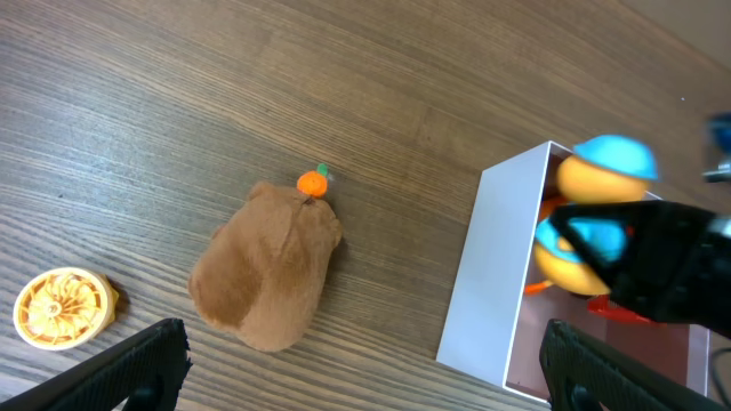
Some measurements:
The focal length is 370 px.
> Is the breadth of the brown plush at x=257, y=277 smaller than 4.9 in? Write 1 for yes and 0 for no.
1
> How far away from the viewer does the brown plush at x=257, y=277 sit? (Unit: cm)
21.7 cm.
